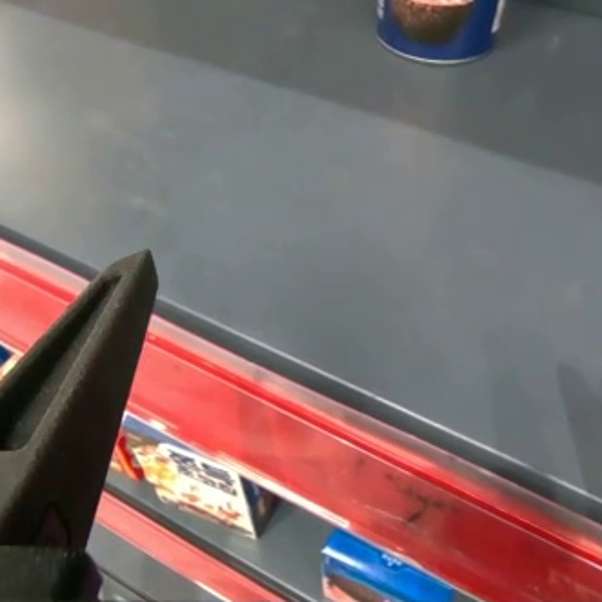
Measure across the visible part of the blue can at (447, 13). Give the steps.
Actual size ≈ 6.4 cm
Edge pixels: (379, 13), (501, 13)
Apparent size = 501 − 379 = 122 px
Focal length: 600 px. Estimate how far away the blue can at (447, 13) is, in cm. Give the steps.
Depth = focal length × actual size / apparent size = 600 × 6.4 / 122 = 31.5 cm
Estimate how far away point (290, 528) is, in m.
0.563
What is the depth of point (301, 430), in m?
0.203
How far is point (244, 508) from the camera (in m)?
0.509
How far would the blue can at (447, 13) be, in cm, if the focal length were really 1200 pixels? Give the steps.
Depth = focal length × actual size / apparent size = 1200 × 6.4 / 122 = 63.0 cm
